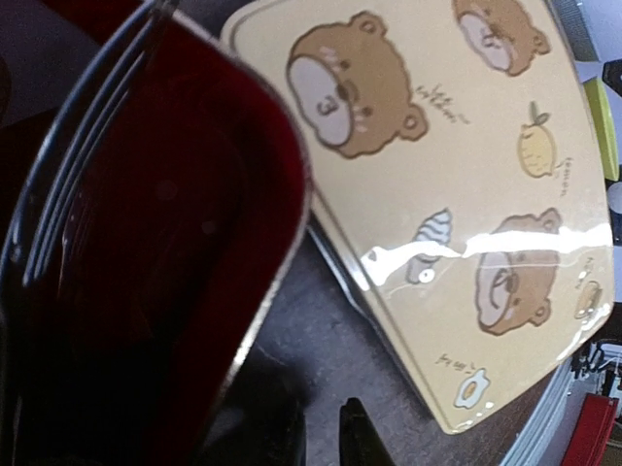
Query: As pictured, are the gripper fingers to the left or the right of the lid located at (437,194)?
A: right
B: left
Result: B
Query: in the image, relative to the lid located at (437,194), is the red tray located at (175,243) left or right?
A: right
B: left
Result: B
Query: In the camera frame, which vertical direction should the end effector take to move away from the red tray located at (175,243): up or down?
A: up
B: down
Result: B
